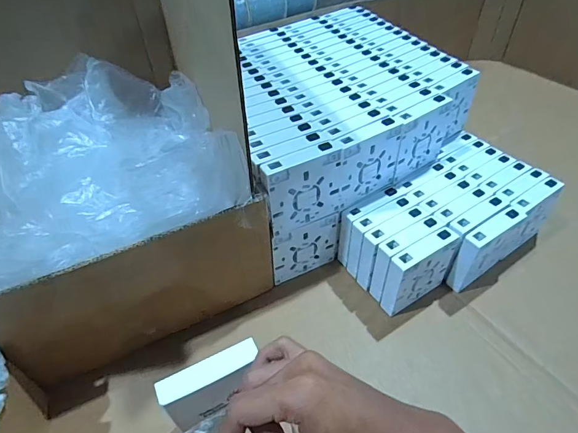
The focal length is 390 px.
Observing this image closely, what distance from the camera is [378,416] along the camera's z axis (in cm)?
23.4

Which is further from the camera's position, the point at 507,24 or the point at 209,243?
the point at 507,24

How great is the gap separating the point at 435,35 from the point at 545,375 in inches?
28.57

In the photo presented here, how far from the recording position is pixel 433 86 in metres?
0.49

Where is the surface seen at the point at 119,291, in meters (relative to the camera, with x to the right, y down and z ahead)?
(-0.157, 0.069, 0.362)

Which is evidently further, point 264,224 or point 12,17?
point 12,17

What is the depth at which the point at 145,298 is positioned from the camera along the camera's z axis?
38.5cm

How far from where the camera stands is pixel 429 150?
1.637 feet

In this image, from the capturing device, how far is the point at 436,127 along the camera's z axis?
18.75 inches

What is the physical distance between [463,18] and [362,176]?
0.63m

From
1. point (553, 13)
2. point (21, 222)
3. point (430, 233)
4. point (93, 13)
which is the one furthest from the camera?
point (553, 13)

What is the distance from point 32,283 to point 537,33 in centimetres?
125.9

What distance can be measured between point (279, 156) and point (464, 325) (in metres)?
0.28

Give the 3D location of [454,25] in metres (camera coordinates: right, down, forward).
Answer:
(0.364, -0.421, 0.852)

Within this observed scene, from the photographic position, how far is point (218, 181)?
396 millimetres

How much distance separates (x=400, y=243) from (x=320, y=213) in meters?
0.09

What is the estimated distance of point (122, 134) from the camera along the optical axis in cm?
48.6

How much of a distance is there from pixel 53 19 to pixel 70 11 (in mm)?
22

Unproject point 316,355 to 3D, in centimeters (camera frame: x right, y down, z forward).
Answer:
(1.8, 9.3, 26.1)

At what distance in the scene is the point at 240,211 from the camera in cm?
36.9

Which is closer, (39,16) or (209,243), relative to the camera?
(209,243)

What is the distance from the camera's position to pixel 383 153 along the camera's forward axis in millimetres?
443

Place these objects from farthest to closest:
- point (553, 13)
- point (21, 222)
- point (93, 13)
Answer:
point (553, 13) > point (93, 13) > point (21, 222)
